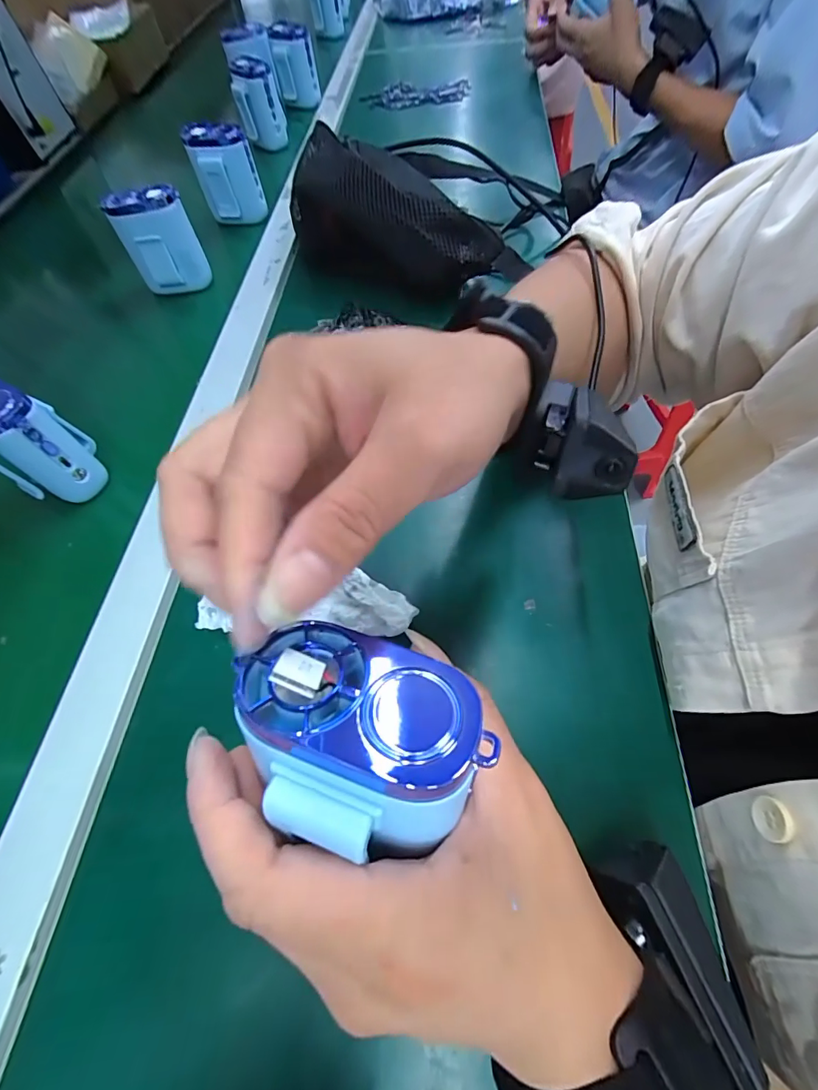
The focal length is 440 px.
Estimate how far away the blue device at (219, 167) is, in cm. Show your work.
Edge pixels: (207, 121), (249, 224)
Real size ≈ 12.8 cm
Size in the image = √((249 - 207)² + (224 - 121)²) = 111 px
Distance from the camera = focal length × real size / size in the image = 440 × 12.8 / 111 = 50.7 cm
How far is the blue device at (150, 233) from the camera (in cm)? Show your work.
Edge pixels: (134, 189), (180, 294)
Real size ≈ 11.4 cm
Size in the image = √((180 - 134)² + (294 - 189)²) = 115 px
Distance from the camera = focal length × real size / size in the image = 440 × 11.4 / 115 = 43.6 cm
